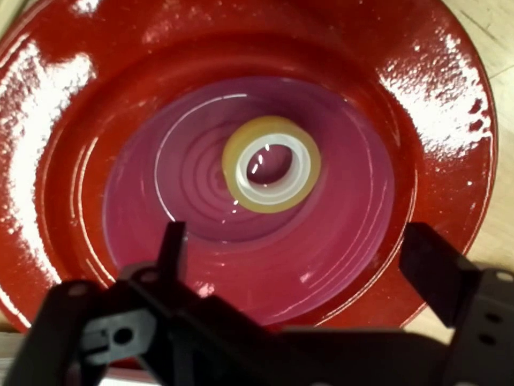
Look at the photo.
the yellowish tape roll near (273, 197) aperture needed (cm) = 4.6
lens-to-yellowish tape roll near (273, 197) distance (cm) = 19.1
